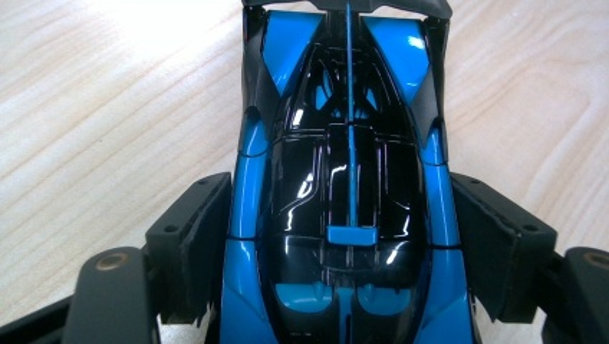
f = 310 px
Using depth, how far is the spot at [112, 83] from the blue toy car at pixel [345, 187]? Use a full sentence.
The estimated distance from the blue toy car at pixel [345, 187] to the spot at [112, 83] is 0.113 m.
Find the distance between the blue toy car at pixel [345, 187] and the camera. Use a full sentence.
Measured from the camera, the blue toy car at pixel [345, 187] is 0.069 m away.
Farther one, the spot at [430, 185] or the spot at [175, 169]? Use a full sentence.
Of the spot at [430, 185] and the spot at [175, 169], the camera is farther from the spot at [175, 169].
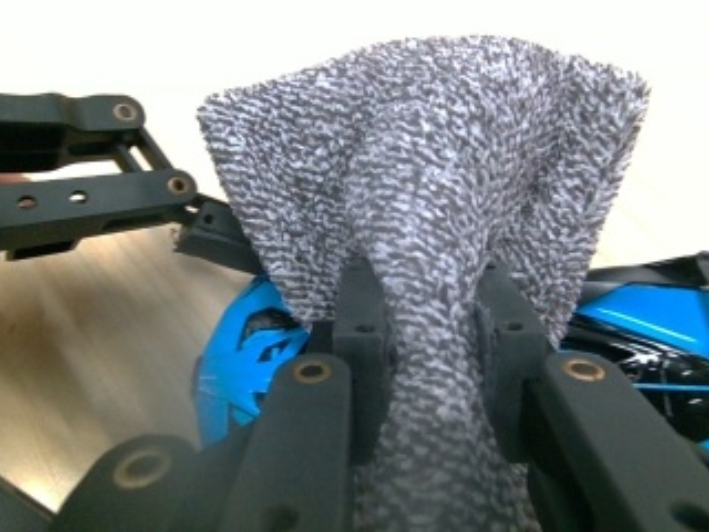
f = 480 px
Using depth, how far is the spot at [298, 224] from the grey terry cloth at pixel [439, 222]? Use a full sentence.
The estimated distance from the grey terry cloth at pixel [439, 222] to the spot at [298, 224] is 0.029 m.
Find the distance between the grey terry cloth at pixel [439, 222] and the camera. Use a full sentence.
Measured from the camera, the grey terry cloth at pixel [439, 222] is 0.082 m away.
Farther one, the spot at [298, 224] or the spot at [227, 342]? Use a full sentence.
Of the spot at [298, 224] and the spot at [227, 342], the camera is farther from the spot at [227, 342].
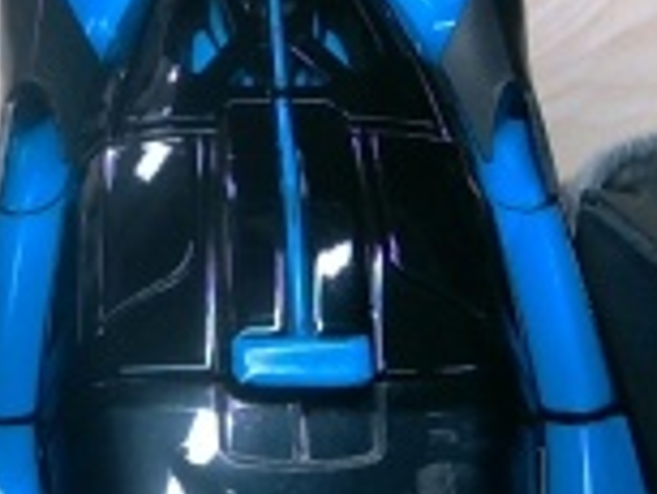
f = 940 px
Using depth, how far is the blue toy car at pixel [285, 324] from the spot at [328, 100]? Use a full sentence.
The estimated distance from the spot at [328, 100] to the blue toy car at pixel [285, 324] is 0.023 m.
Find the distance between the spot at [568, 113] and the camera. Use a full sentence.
Measured from the camera, the spot at [568, 113] is 0.252 m away.
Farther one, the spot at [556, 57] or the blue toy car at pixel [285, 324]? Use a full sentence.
Of the spot at [556, 57] and the blue toy car at pixel [285, 324], the camera is farther from the spot at [556, 57].
